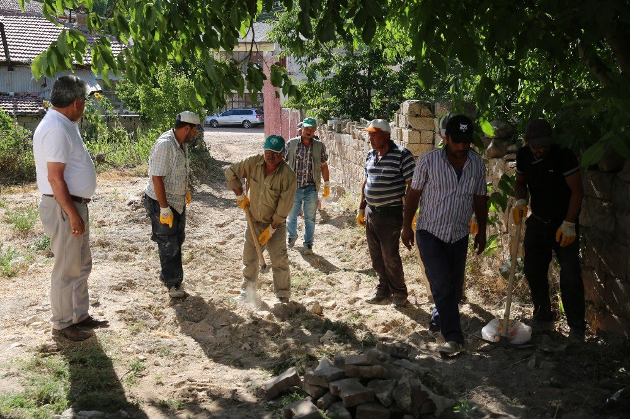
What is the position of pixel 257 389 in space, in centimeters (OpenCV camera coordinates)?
(-40, 128, 423)

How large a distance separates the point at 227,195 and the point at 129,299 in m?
6.59

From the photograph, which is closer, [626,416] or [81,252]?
[626,416]

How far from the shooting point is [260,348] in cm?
521

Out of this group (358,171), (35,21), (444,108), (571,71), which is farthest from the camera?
(35,21)

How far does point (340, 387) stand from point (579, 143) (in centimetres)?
259

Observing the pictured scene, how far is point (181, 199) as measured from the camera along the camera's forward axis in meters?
6.12

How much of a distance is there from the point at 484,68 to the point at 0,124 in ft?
39.4

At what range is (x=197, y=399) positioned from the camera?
4.16 meters

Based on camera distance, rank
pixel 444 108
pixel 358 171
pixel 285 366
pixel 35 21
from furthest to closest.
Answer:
pixel 35 21 > pixel 358 171 > pixel 444 108 > pixel 285 366

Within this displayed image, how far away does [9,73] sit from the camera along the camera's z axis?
21.3 metres

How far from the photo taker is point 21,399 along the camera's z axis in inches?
152

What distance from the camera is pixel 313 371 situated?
13.3 feet

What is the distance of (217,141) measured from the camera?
25.0m

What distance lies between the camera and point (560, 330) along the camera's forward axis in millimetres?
5105

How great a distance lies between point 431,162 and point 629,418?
7.47 ft

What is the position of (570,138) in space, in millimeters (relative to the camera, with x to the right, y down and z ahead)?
(1918, -532, 4496)

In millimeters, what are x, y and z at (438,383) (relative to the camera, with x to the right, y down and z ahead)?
(839, 1187, 4078)

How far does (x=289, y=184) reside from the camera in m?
5.99

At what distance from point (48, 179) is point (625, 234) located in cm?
447

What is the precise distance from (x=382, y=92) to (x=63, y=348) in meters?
9.98

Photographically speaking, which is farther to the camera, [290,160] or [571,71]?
[290,160]
